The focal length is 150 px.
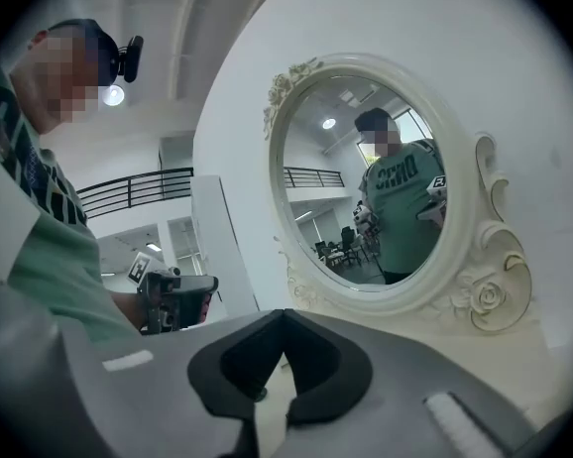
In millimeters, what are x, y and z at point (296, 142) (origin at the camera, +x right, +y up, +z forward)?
(32, 269, 429)

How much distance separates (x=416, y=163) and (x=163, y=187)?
403.8 cm

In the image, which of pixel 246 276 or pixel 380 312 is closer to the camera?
pixel 380 312

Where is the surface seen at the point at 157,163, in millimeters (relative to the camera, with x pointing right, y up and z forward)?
(-3355, 1758, 3013)

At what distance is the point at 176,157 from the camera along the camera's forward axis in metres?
3.311

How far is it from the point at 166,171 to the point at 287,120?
12.655ft

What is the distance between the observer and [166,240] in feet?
7.958

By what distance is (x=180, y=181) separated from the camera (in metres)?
3.012

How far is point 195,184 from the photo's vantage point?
3.612ft

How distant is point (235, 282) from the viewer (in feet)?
3.452

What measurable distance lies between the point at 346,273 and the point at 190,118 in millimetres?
5329

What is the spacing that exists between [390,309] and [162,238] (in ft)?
11.121

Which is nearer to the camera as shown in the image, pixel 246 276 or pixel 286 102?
pixel 286 102

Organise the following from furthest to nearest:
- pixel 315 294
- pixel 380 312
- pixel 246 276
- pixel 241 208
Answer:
pixel 246 276, pixel 241 208, pixel 315 294, pixel 380 312

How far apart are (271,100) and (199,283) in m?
0.524

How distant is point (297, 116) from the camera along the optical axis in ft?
1.308

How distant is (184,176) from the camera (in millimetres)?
3067

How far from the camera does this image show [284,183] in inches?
19.90

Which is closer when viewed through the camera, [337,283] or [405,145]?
[405,145]

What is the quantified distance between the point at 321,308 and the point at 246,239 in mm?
664

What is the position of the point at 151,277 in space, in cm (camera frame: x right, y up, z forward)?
(-24.1, -8.4, 20.4)

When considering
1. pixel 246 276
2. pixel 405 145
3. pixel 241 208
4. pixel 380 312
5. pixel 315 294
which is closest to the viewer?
pixel 405 145

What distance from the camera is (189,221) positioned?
119.09 inches
